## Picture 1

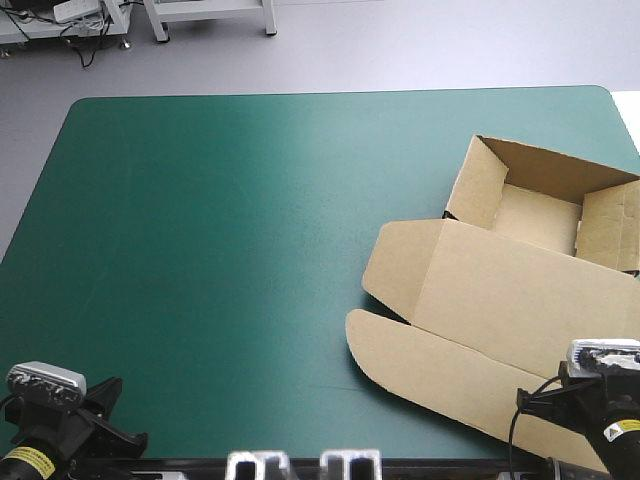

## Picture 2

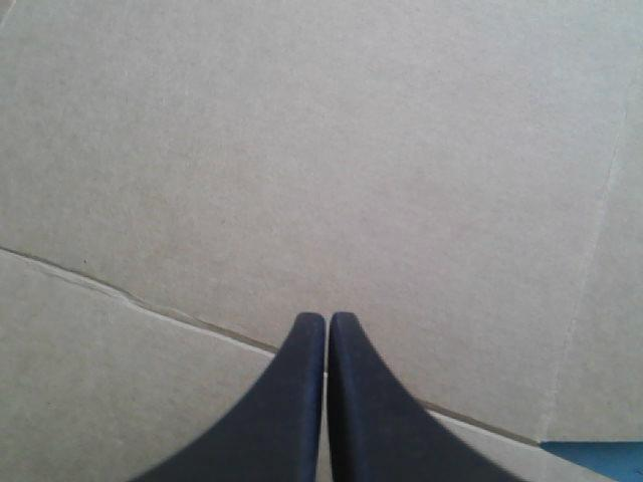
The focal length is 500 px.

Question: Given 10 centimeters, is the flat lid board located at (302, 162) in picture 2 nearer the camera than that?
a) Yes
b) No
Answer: b

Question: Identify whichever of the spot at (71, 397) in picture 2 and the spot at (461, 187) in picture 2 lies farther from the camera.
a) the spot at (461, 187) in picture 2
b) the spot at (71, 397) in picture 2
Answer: a

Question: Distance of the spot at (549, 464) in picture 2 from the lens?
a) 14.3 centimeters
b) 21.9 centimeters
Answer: b

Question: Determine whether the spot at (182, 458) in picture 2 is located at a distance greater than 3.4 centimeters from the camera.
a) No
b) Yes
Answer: b

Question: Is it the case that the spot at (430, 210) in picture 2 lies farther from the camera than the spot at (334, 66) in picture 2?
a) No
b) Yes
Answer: a

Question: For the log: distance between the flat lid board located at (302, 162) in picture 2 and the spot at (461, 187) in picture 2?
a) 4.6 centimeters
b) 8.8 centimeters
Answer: b

